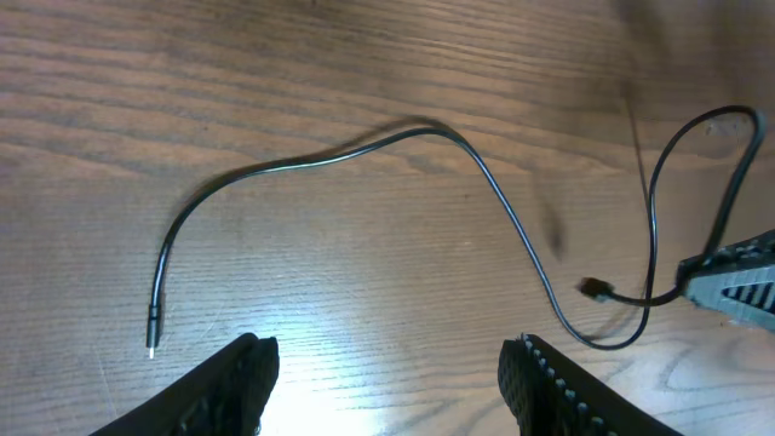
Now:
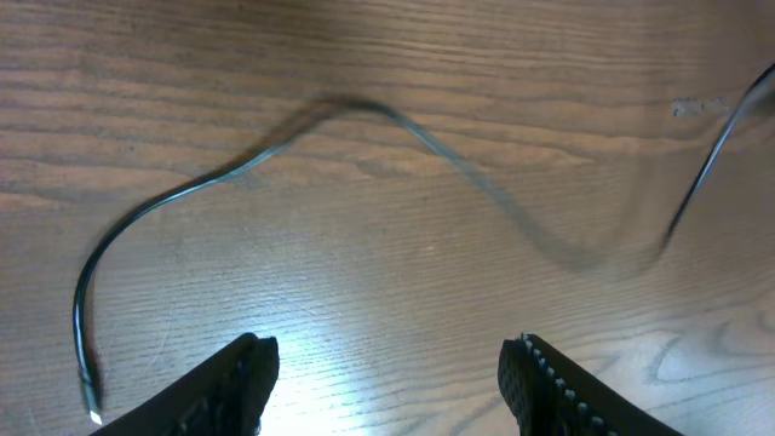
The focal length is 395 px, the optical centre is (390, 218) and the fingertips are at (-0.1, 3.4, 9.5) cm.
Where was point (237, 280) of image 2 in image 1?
[289, 259]
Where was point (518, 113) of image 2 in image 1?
[560, 121]
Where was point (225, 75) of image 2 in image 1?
[295, 66]
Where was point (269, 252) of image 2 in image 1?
[320, 235]
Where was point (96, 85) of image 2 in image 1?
[179, 67]
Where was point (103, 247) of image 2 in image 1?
[182, 219]
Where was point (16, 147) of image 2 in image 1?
[106, 120]
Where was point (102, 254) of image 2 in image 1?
[181, 225]
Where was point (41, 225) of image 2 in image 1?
[122, 194]
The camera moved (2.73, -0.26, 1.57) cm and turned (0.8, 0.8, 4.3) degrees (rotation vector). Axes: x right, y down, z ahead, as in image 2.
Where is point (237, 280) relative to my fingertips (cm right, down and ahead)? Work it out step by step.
Same point in image 1: (289, 259)
Lens distortion: small
Corrected for the turn = (289, 259) rotated by (-0.8, -0.8, -4.3) degrees = (287, 272)
Parallax in x = 287 − 237 = 50 px
Pixels from centre = 287 − 390 = -103 px
Depth = (focal length × move right − pixels from centre × move ahead) ÷ parallax = (395 × 2.73 − (-103) × 1.57) ÷ 50 = (1078.35 − (-161.71)) ÷ 50 = 1240.06 ÷ 50 = 24.8 cm
Right of the camera = (x − centre x) × depth ÷ focal length = (237 − 390) × 24.8 ÷ 395 = -9.6 cm
Down from the camera = (y − centre y) × depth ÷ focal length = (280 − 218) × 24.8 ÷ 395 = 3.9 cm
Offset = (right, down, depth) − fingertips = (-9.6, 3.9, 24.8) − (-0.1, 3.4, 9.5) = (-9.5, 0.5, 15.3) cm
Between the fingers? no
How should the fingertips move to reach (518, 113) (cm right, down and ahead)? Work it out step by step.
Same point in image 1: (560, 121)
Lens distortion: small
Corrected for the turn = (560, 121) rotated by (-0.8, -0.8, -4.3) degrees = (545, 115)
Parallax in x = 545 − 518 = 27 px
Pixels from centre = 545 − 390 = 155 px
Depth = (focal length × move right − pixels from centre × move ahead) ÷ parallax = (395 × 2.73 − 155 × 1.57) ÷ 27 = (1078.35 − 243.35) ÷ 27 = 835 ÷ 27 = 30.9 cm
Right of the camera = (x − centre x) × depth ÷ focal length = (518 − 390) × 30.9 ÷ 395 = 10.0 cm
Down from the camera = (y − centre y) × depth ÷ focal length = (113 − 218) × 30.9 ÷ 395 = -8.2 cm
Offset = (right, down, depth) − fingertips = (10.0, -8.2, 30.9) − (-0.1, 3.4, 9.5) = (10.1, -11.6, 21.4) cm
Between the fingers? no
